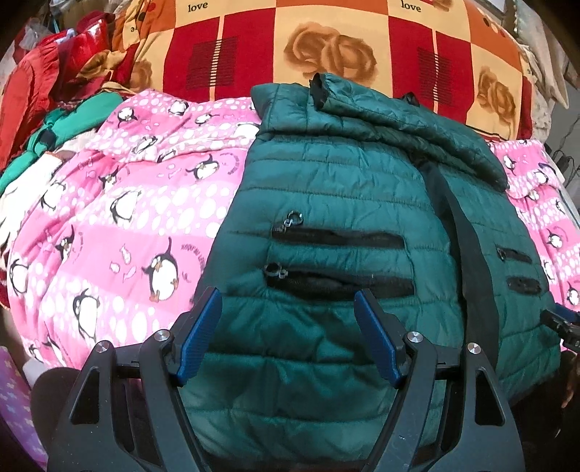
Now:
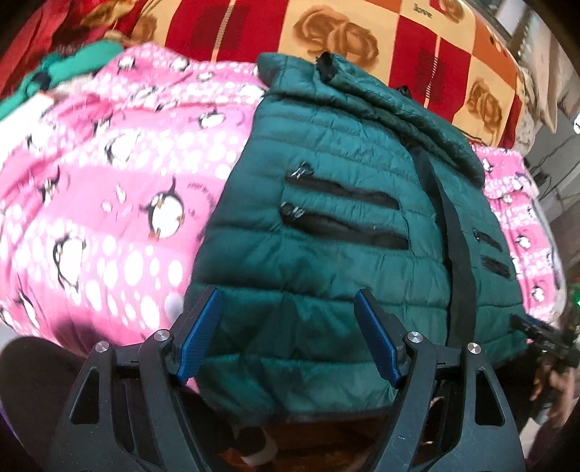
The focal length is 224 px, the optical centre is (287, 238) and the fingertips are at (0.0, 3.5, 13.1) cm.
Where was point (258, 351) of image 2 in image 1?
[243, 407]
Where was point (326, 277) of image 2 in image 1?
[312, 340]
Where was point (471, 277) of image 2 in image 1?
[493, 309]
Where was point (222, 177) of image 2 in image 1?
[212, 236]
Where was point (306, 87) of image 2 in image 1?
[297, 119]
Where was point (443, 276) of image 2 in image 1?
[455, 318]
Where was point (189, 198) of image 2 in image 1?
[182, 260]
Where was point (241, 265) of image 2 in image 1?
[224, 331]
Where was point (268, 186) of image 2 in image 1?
[253, 245]
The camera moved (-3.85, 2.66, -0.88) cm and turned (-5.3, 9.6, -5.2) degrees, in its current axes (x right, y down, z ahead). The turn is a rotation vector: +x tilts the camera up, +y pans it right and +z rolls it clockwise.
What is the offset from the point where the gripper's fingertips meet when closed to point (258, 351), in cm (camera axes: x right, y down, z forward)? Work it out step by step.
Match in image 1: (243, 407)
Lens distortion: too large to triangulate
Depth ≈ 12.2 cm
Right of the camera ≈ -1.8 cm
Down from the camera ≈ 6.8 cm
Offset = (right, down, depth) - fingertips = (-1.8, 6.8, 12.2) - (0.0, 3.5, 13.1) = (-1.8, 3.3, -0.9) cm
Between the fingers? no
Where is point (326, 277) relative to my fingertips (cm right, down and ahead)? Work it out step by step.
Match in image 1: (312, 340)
Lens distortion: small
With the camera's turn undone = (312, 340) rotated by (5.3, -9.6, 5.2) degrees = (266, 316)
Disparity in x = 266 - 326 = -60 px
Pixels from centre = 266 - 287 = -21 px
Depth = (focal length × move right - pixels from centre × move ahead) / disparity = (224 × (-3.85) - (-21) × (-0.88)) / (-60) = (-862.4 - 18.48) / (-60) = -880.88 / (-60) = 14.7 cm
Right of the camera = (x - centre x) × depth / focal length = (326 - 287) × 14.7 / 224 = 2.6 cm
Down from the camera = (y - centre y) × depth / focal length = (277 - 238) × 14.7 / 224 = 2.6 cm
Offset = (right, down, depth) - fingertips = (2.6, 2.6, 14.7) - (0.0, 3.5, 13.1) = (2.6, -0.9, 1.6) cm
Between the fingers? no
